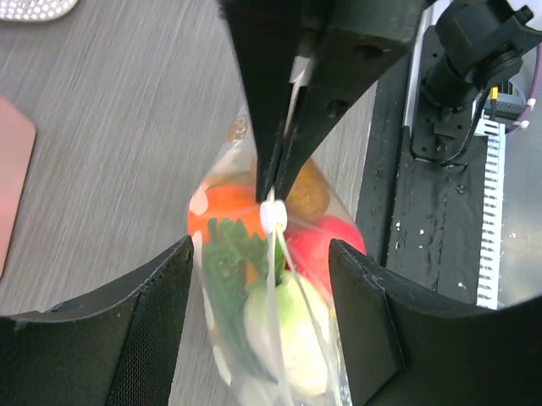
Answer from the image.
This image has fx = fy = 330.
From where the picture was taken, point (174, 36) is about 0.46 m away.
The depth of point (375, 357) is 0.09 m.
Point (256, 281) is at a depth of 0.19 m.
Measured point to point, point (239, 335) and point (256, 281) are 0.04 m apart.
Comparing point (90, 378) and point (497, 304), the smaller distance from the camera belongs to point (90, 378).
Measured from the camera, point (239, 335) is 0.20 m away.
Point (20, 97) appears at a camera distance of 0.44 m.
